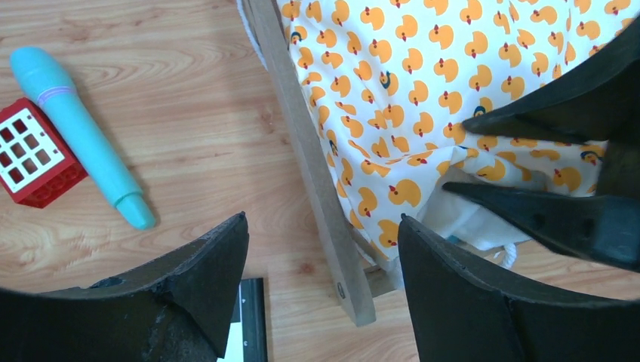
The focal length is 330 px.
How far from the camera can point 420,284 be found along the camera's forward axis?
4.55 inches

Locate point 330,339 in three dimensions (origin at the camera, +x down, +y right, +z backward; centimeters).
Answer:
(15.2, 0.4, -31.7)

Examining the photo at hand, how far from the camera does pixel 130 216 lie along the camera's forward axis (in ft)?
1.04

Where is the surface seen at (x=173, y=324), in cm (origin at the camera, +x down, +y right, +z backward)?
(3.3, -3.6, -7.6)

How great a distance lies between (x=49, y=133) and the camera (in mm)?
326

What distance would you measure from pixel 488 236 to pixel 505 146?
0.06 m

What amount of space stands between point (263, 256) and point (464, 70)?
24.6 centimetres

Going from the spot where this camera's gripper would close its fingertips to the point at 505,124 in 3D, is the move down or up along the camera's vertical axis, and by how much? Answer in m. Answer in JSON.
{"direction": "up", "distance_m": 0.051}

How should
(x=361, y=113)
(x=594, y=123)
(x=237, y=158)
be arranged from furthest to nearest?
1. (x=237, y=158)
2. (x=361, y=113)
3. (x=594, y=123)

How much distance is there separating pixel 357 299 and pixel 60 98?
1.185ft

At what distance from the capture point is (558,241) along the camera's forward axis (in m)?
0.13

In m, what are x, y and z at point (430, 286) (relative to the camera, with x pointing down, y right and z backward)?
(0.033, 0.034, -0.105)

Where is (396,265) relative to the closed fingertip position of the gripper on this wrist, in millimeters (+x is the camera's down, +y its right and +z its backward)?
(29, 42, -37)

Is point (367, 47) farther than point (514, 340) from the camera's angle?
Yes

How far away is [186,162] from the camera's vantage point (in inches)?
14.03

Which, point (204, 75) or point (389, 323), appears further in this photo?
point (204, 75)

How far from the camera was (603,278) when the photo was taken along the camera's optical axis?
1.118ft

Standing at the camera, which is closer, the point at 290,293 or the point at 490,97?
the point at 490,97

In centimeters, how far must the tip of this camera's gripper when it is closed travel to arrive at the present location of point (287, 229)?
19.9

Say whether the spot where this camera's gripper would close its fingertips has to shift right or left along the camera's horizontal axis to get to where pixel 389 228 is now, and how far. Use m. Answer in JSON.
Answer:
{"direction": "right", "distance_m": 0.035}

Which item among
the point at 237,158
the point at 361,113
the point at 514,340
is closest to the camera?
the point at 514,340

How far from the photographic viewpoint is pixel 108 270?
32.5 cm

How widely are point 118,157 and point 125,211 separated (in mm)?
63

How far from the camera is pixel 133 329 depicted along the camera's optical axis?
60 mm

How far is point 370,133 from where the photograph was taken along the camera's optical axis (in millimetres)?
214

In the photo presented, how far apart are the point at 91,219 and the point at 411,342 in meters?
0.35

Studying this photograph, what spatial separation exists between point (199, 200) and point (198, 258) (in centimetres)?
27.2
